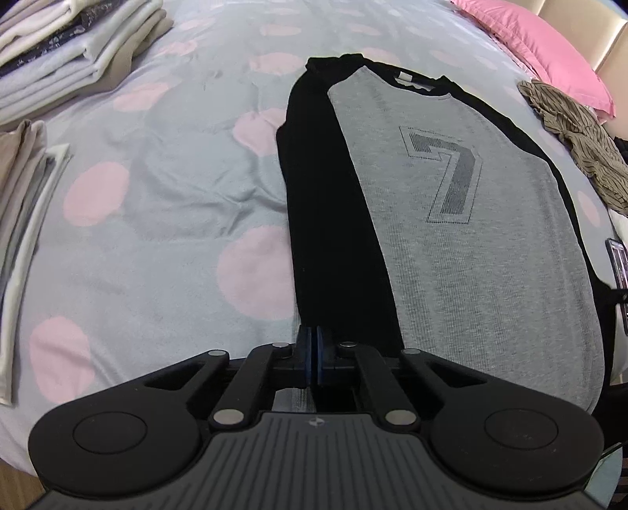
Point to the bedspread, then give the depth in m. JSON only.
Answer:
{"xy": [157, 243], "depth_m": 0.203}

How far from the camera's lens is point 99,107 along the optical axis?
0.252m

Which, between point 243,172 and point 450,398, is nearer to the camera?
point 450,398

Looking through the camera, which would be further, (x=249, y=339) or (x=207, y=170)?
(x=207, y=170)

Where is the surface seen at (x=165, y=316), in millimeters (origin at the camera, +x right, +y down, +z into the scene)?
(-106, 38, 183)

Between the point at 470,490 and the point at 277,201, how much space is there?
22.8 cm

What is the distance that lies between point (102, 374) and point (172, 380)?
0.449 feet

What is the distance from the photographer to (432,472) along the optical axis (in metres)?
0.041

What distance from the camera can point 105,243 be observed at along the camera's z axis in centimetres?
19.3

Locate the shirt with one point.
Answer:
(451, 220)

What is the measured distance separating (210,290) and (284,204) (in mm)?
91

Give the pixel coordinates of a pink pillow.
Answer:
[550, 51]

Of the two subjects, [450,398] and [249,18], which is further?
[249,18]

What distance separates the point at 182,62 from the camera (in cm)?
31.7

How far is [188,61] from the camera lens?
32.0 centimetres

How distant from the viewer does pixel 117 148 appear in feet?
0.762

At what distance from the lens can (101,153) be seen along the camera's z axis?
8.91 inches

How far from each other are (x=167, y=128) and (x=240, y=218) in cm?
14.4

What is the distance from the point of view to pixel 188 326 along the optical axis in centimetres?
18.4

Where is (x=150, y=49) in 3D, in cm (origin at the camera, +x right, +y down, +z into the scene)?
(-27.1, -34.5, 32.2)
